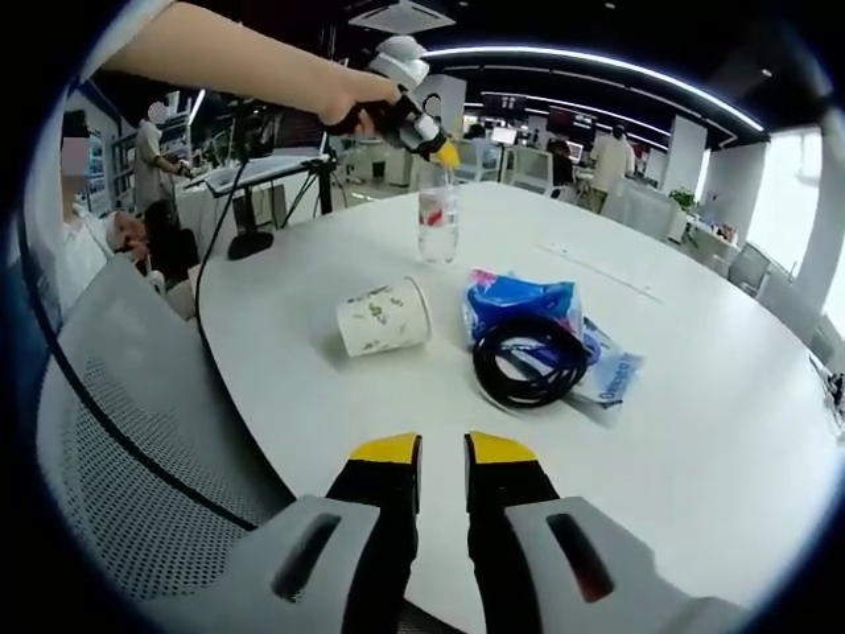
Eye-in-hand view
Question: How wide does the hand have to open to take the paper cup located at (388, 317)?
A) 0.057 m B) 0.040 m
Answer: A) 0.057 m

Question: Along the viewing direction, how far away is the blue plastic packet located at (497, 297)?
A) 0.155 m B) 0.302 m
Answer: B) 0.302 m

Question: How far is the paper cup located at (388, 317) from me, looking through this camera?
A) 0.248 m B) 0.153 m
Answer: A) 0.248 m

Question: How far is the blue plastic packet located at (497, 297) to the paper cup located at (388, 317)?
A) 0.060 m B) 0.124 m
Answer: B) 0.124 m

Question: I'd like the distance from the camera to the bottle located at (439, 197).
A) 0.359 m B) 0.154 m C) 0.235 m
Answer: A) 0.359 m

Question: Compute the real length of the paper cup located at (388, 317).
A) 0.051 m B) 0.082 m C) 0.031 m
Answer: B) 0.082 m

